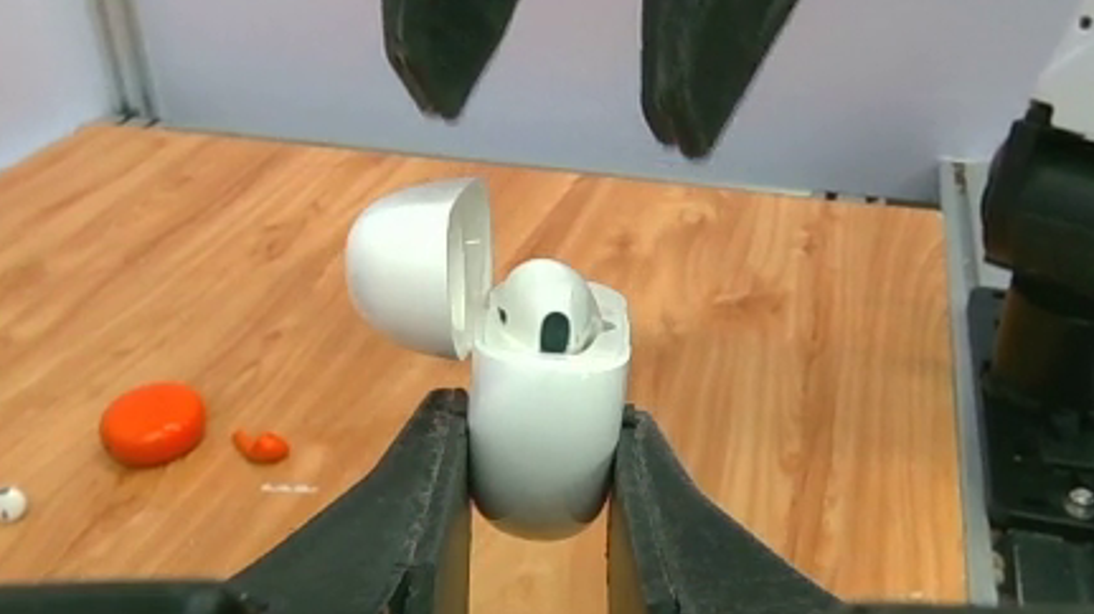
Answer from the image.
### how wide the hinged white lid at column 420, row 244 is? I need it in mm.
19 mm

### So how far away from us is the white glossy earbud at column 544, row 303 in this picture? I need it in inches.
5 in

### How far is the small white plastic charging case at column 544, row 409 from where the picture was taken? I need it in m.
0.12 m

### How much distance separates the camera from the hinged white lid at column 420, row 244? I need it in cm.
12 cm

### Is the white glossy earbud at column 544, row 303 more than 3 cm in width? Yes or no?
no

